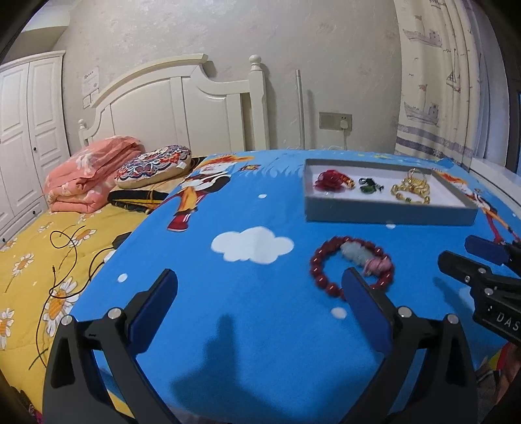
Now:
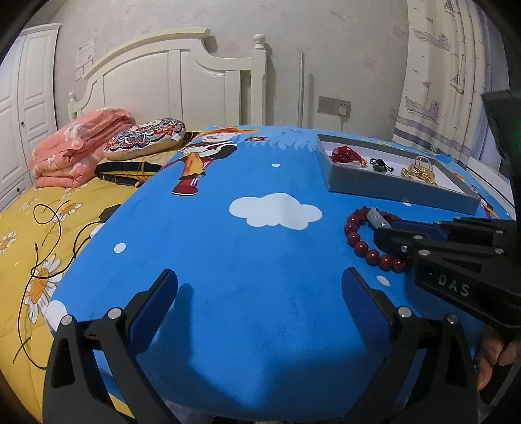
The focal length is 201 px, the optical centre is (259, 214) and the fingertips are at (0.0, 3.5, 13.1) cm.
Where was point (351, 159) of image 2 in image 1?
[337, 183]
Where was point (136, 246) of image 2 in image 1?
[134, 276]
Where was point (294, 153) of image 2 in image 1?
[284, 180]
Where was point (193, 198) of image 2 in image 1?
[183, 234]
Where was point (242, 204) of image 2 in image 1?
[223, 239]
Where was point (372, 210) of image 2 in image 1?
[344, 240]
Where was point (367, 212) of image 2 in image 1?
[337, 242]
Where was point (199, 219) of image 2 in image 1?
[185, 253]
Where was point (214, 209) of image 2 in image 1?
[198, 244]
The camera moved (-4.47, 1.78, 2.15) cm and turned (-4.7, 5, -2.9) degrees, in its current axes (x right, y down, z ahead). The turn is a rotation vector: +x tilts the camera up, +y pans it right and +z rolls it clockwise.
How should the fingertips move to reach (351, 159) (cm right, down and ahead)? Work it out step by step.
Match in image 1: (337, 183)
Lens distortion: too large to triangulate
Depth by eye ≈ 27.9 cm
Right of the camera ≈ 14.2 cm
Down from the camera ≈ -8.4 cm
Offset = (right, down, depth) − fingertips = (14.2, -8.4, 27.9) − (0.0, 3.5, 13.1) = (14.2, -11.9, 14.8) cm
Between the fingers? no
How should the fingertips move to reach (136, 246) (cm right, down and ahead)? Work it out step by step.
Match in image 1: (134, 276)
Lens distortion: too large to triangulate
Depth by eye ≈ 14.6 cm
Right of the camera ≈ -10.5 cm
Down from the camera ≈ 2.7 cm
Offset = (right, down, depth) − fingertips = (-10.5, 2.7, 14.6) − (0.0, 3.5, 13.1) = (-10.5, -0.8, 1.5) cm
Between the fingers? no
